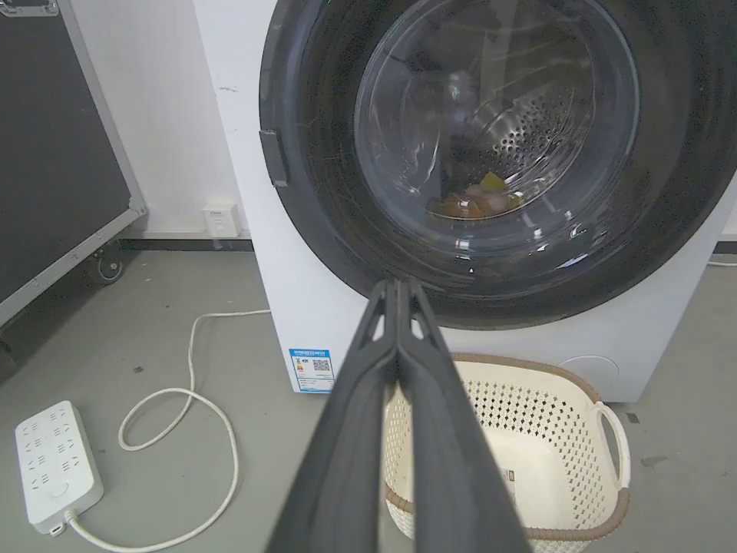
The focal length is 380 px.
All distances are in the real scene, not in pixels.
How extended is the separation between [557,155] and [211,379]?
2.461 ft

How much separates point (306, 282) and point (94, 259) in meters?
0.855

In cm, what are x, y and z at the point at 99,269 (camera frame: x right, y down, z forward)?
(-75.3, -1.8, 110.5)

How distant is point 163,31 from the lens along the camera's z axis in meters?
0.895

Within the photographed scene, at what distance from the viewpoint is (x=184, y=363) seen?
847 millimetres

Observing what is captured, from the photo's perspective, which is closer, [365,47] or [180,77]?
[365,47]

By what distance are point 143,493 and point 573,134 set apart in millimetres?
807

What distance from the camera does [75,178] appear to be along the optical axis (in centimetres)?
95.3

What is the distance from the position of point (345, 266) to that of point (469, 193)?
0.187 m

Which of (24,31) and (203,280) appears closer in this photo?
(24,31)

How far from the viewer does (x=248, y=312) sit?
3.171 ft

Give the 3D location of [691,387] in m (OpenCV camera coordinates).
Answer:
(0.615, 0.214, 0.653)

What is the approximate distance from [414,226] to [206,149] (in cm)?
80.0

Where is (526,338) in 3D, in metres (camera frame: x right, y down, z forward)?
(0.240, 0.095, 0.556)

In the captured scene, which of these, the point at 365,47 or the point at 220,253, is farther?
the point at 220,253

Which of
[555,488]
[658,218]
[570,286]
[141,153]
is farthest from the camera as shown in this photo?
[141,153]

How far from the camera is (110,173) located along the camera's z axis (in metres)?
1.054

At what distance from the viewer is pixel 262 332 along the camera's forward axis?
0.901m

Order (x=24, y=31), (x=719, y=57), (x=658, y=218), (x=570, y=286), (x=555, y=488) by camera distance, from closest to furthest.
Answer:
(x=719, y=57) → (x=658, y=218) → (x=570, y=286) → (x=555, y=488) → (x=24, y=31)

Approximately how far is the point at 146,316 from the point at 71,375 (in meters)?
0.201

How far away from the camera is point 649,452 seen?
56.8 cm

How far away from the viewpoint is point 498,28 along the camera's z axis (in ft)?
1.190

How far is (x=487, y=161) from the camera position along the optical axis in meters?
0.453
